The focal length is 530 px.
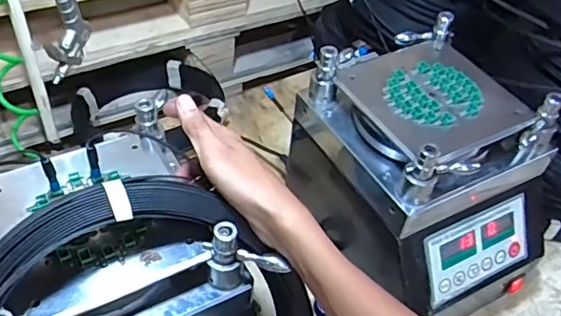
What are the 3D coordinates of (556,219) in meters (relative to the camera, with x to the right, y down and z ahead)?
(0.415, 0.095, 0.814)

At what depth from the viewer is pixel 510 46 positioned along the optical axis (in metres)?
0.780

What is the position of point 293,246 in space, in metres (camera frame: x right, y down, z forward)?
(0.010, 0.070, 0.412)

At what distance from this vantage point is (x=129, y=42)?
38.28 inches

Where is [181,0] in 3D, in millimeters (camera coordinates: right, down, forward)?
(-178, -276, 978)

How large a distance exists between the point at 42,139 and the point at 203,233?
2.028 ft

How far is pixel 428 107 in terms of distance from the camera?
59.6cm

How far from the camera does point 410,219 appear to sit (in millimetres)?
566

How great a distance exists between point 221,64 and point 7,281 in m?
0.773

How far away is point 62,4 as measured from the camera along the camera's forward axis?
662 mm

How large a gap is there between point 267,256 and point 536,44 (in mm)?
490

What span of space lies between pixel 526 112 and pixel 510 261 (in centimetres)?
18.3

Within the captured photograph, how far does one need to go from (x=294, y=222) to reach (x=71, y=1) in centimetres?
44.0

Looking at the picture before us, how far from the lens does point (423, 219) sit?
1.908 feet

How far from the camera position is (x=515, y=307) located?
748 millimetres

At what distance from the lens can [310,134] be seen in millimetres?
667

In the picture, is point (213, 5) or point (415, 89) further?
point (213, 5)

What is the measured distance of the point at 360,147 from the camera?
2.002ft

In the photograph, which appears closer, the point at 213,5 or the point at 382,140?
the point at 382,140

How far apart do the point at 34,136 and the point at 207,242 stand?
0.639m
